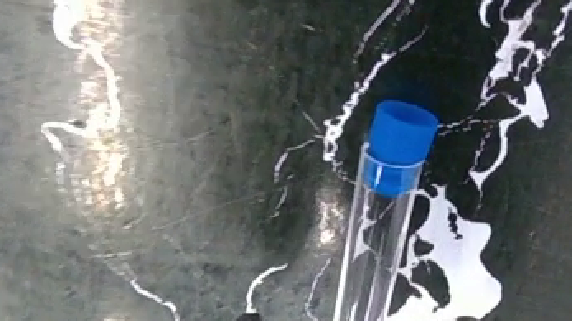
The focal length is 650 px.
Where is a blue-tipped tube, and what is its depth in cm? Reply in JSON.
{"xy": [396, 150], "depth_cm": 12.7}
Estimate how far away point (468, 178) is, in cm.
14.2
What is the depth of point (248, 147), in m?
0.142
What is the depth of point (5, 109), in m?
0.140
